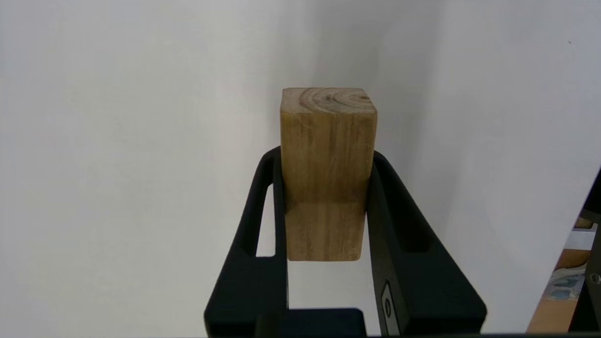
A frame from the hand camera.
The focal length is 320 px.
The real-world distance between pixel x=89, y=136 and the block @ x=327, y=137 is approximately 16.1 centimeters.
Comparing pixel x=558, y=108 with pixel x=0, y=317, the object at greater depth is pixel x=0, y=317.
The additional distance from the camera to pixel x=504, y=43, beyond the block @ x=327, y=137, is 5.8 centimeters.
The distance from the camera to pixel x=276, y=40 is 16.4 centimeters.
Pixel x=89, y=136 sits 18.9 centimeters from the camera.
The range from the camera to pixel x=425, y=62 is 16.4 centimeters.
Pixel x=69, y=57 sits 17.2 centimeters from the camera.
